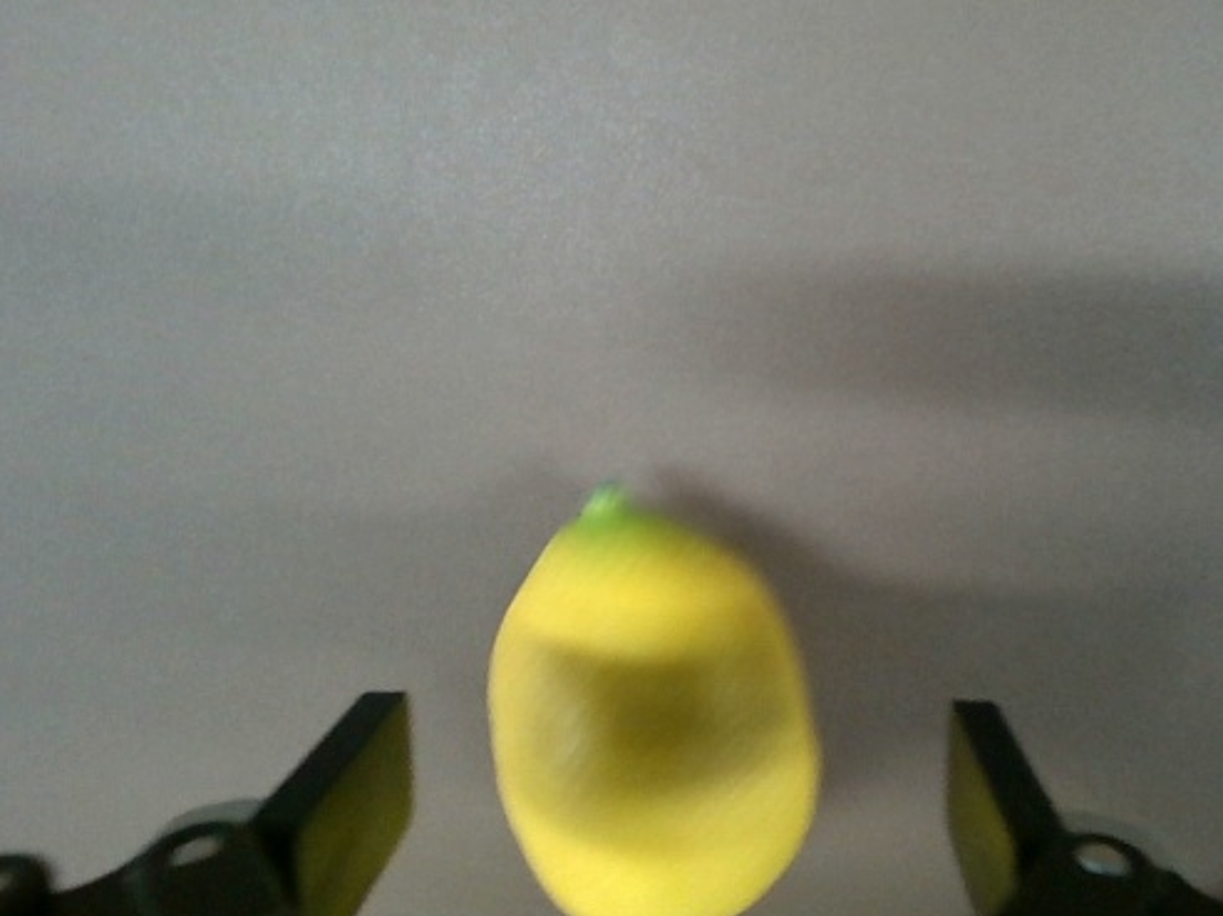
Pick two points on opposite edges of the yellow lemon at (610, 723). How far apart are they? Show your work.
True size ≈ 6.5 cm
Opposite edges: (491, 751), (806, 678)
Size in pixels = sqrt((806 - 491)^2 + (751 - 678)^2) = 323 px
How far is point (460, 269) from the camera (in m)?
0.227
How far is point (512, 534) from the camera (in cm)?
23.6
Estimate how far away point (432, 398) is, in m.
0.232
